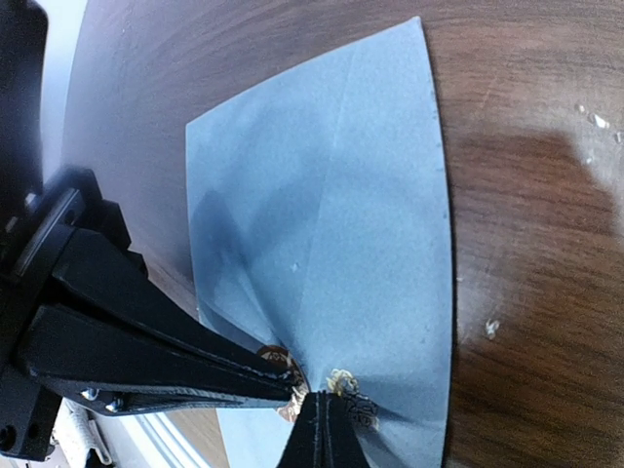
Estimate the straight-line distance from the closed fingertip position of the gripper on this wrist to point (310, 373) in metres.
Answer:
0.013

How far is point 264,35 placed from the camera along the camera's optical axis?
0.104 metres

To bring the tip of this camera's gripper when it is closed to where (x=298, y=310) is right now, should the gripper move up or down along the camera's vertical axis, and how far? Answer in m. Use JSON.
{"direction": "up", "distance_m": 0.030}

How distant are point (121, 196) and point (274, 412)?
18.2cm

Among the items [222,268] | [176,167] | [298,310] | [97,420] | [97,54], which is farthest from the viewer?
[97,420]

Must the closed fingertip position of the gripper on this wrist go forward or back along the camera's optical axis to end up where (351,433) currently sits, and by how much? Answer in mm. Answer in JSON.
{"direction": "back", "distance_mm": 23}

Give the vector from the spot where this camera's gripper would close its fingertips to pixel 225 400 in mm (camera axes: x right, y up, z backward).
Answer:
(-30, 1, -1)

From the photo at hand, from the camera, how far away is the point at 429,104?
0.070 m

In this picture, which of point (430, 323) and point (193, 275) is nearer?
point (430, 323)

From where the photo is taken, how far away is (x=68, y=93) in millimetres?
428

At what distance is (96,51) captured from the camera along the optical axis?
28.8 cm

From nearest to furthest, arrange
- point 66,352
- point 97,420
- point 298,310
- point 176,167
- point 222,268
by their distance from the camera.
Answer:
point 66,352
point 298,310
point 222,268
point 176,167
point 97,420

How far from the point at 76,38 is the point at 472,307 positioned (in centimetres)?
75.2

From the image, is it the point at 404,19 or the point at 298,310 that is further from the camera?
the point at 298,310

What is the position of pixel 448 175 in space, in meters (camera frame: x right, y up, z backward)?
(0.030, 0.013, -0.070)

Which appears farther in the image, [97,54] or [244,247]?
[97,54]

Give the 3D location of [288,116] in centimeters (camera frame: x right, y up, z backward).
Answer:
(-0.9, 3.6, -9.9)

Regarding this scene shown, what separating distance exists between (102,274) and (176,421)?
0.164 metres

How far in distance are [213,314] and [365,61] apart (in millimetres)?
113

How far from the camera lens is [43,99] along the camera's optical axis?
434mm

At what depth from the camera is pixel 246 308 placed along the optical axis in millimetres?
119

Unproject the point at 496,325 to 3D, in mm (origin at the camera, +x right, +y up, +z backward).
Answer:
(40, -21, -64)

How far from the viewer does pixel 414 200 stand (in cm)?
7.5

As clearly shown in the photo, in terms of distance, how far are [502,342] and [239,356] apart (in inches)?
2.77

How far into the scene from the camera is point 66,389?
2.64 inches

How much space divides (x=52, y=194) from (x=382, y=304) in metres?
0.113

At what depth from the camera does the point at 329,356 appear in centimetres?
9.5
